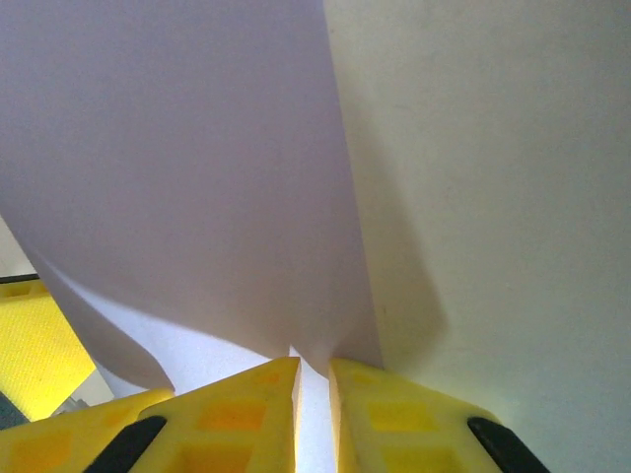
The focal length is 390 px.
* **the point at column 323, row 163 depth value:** 6.4 centimetres.
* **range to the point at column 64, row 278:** 12.4 centimetres.
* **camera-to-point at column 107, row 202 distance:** 10.0 centimetres.
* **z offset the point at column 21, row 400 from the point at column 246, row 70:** 7.7 centimetres.
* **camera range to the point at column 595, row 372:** 5.4 centimetres.
